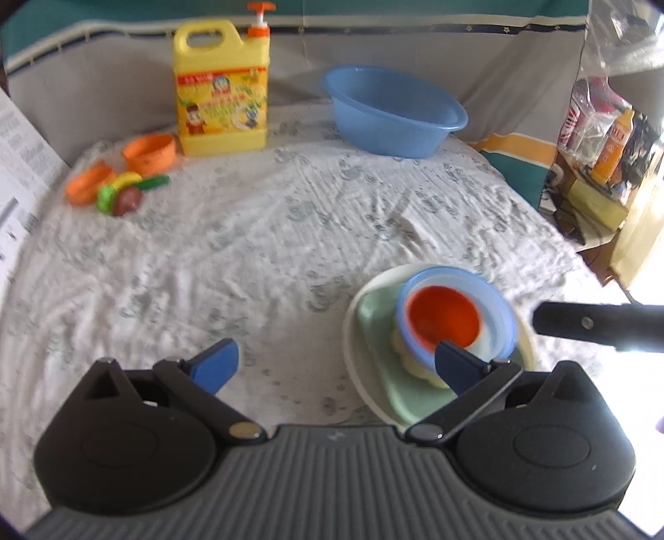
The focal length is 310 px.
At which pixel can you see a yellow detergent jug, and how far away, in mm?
(222, 87), 385 mm

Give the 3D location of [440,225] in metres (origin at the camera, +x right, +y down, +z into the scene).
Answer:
(0.141, -0.056, 0.397)

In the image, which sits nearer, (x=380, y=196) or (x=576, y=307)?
(x=576, y=307)

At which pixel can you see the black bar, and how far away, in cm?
[597, 323], 10.7 cm

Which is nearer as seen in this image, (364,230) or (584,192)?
(364,230)

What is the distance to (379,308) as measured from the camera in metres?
0.285

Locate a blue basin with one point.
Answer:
[394,112]

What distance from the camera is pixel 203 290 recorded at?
284 millimetres

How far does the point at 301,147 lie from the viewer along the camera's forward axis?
0.494 m

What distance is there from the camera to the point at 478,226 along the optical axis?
40.7 centimetres

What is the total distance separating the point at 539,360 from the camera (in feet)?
0.868

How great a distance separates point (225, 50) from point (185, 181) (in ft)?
0.675

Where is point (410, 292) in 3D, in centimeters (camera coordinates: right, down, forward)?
(6.2, 2.1, 25.0)

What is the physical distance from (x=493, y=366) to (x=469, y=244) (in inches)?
12.43

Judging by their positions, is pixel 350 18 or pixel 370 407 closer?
pixel 370 407

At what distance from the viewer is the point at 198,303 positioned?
10.74 inches

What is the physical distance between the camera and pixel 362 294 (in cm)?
28.1

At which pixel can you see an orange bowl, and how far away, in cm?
(444, 320), 25.4 cm

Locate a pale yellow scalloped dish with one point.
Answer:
[412, 368]

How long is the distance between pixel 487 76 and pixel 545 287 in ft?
1.755

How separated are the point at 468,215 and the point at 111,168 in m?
0.574

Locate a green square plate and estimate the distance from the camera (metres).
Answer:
(373, 311), 0.281 metres

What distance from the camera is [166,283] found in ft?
0.929
